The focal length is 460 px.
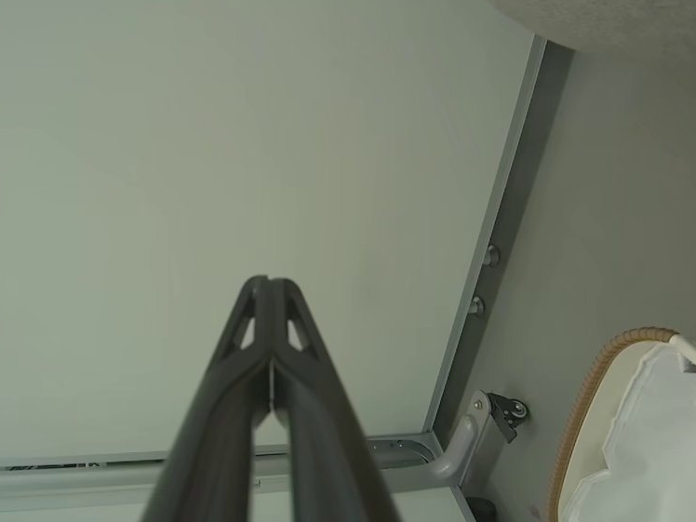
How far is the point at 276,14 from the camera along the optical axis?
54.1 centimetres

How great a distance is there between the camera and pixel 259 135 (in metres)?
0.607

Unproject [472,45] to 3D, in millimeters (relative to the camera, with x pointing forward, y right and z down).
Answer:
(625, 159, -281)

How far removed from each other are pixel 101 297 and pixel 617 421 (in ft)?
2.182

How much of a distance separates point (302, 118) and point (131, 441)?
681 mm

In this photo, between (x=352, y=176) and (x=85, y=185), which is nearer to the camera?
(x=85, y=185)

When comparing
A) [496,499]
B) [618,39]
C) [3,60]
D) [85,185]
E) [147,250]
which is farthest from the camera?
[496,499]

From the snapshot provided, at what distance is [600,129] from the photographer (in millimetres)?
653

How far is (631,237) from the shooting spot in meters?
0.617

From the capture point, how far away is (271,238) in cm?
68.7

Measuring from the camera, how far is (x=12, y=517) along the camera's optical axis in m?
0.675

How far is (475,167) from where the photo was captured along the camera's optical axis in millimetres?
717

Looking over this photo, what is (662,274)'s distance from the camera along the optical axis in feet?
1.899

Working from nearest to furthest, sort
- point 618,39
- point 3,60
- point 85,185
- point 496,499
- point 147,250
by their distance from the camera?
point 618,39 → point 3,60 → point 85,185 → point 147,250 → point 496,499

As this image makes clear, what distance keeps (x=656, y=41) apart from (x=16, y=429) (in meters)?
0.994

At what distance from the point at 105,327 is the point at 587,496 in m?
0.667

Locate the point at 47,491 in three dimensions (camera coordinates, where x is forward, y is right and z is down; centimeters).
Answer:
(72.8, -53.3, 41.9)

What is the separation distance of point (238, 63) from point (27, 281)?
45.0 cm

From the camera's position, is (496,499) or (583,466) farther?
(496,499)

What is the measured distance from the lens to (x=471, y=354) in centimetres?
95.7

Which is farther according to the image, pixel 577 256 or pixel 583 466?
pixel 577 256

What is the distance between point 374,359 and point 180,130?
0.529 m

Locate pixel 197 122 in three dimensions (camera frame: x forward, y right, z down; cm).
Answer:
(57.5, -19.7, -18.4)
